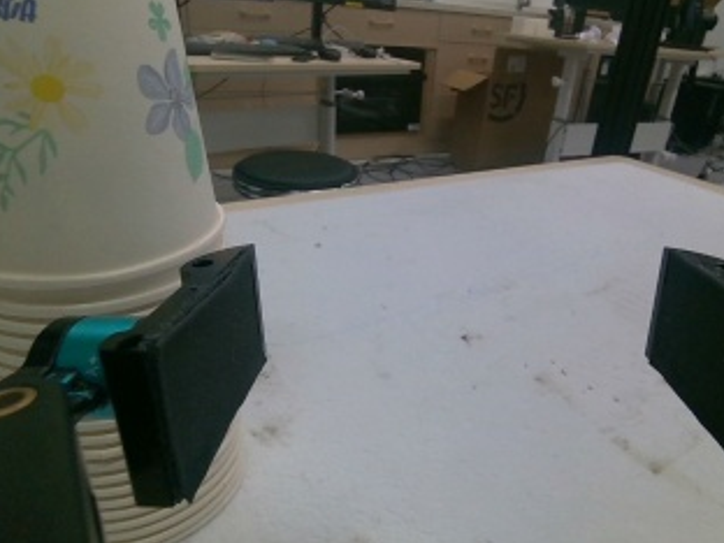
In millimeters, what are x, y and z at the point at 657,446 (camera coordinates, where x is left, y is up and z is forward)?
(-139, -83, 223)

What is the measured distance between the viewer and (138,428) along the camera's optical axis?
0.229ft

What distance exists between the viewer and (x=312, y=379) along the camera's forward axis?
262 mm

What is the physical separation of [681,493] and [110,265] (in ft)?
0.756

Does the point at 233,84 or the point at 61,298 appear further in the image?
the point at 233,84

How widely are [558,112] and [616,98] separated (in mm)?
957

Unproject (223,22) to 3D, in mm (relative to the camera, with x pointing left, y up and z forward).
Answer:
(608, 1109, 2290)

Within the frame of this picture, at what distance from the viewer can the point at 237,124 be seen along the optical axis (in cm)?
189.7

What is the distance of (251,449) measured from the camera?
0.726 feet

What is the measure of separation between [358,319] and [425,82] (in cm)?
284.5

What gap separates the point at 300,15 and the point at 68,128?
260.0 cm

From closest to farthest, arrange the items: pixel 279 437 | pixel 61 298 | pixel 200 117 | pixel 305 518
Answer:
pixel 61 298 < pixel 305 518 < pixel 279 437 < pixel 200 117

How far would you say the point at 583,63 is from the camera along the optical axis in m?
2.176

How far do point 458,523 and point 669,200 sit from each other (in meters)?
0.508

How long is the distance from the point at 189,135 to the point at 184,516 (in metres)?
0.131

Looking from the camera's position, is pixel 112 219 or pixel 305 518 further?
pixel 305 518

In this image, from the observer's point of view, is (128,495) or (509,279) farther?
(509,279)

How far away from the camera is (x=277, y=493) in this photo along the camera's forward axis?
0.662 feet

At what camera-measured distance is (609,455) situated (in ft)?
0.718

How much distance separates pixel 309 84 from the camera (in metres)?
2.257

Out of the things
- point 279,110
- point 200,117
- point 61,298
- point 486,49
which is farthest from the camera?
point 486,49

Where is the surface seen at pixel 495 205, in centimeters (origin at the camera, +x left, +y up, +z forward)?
(-13.6, 6.7, 50.0)

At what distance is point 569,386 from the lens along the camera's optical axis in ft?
0.855
